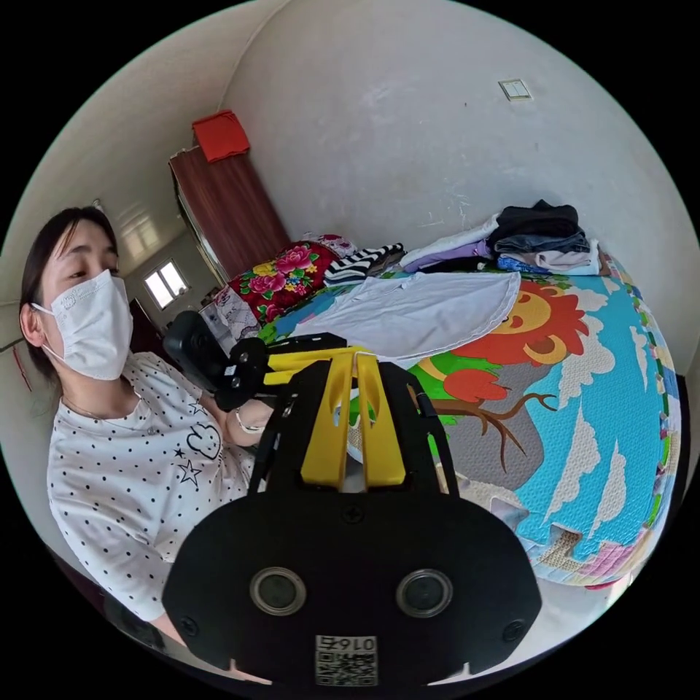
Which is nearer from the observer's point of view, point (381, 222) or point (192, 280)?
point (381, 222)

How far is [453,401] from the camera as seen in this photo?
0.35 m

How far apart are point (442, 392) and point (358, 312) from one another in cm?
56.3

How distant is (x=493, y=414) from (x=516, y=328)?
25.8 cm

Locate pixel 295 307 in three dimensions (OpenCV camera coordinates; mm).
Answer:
(-381, -326, 1329)

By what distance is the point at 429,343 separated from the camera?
1.658 feet

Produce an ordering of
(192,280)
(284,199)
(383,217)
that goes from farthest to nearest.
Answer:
(192,280)
(284,199)
(383,217)

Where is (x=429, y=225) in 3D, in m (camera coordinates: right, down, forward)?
(0.497, -0.841, 1.124)

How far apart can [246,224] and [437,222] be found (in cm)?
190.1

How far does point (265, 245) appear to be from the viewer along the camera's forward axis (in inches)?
77.21

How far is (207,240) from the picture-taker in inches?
62.88

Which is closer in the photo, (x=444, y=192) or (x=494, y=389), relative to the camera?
(x=494, y=389)

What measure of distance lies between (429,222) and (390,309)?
0.84 metres

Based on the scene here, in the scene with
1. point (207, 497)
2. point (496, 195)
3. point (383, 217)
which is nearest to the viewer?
point (207, 497)

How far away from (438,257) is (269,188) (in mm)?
2133

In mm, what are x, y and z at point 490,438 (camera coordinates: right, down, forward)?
(217, 130, 265)

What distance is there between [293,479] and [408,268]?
1123 millimetres

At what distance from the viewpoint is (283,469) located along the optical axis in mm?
60

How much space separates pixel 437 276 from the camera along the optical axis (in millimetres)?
816

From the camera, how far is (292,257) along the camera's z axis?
153.0cm

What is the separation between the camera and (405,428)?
0.07 meters

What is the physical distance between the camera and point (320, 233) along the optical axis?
179.0 centimetres

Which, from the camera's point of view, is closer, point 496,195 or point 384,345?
point 384,345
